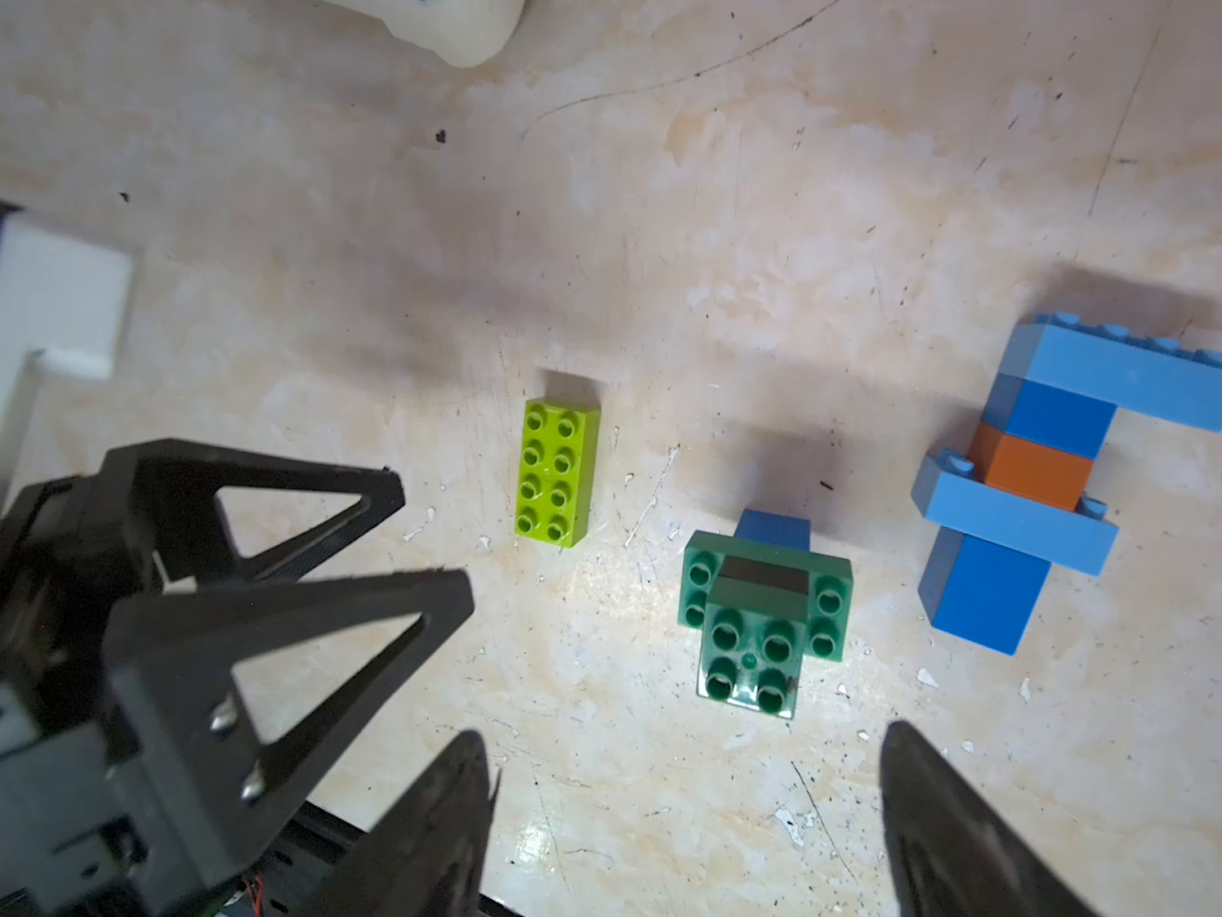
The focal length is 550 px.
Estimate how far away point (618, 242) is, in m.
0.26
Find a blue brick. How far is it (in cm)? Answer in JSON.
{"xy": [1170, 382], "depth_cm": 18.8}
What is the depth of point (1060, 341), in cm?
19.5
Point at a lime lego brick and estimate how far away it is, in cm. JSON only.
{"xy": [560, 430], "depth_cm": 25.8}
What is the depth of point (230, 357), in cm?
32.5
